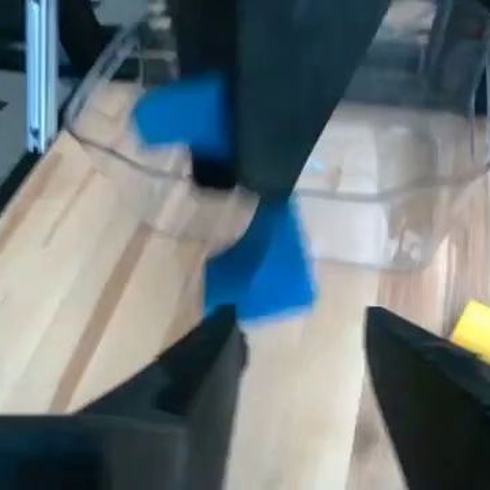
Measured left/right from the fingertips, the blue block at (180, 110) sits 2.9cm to the left.
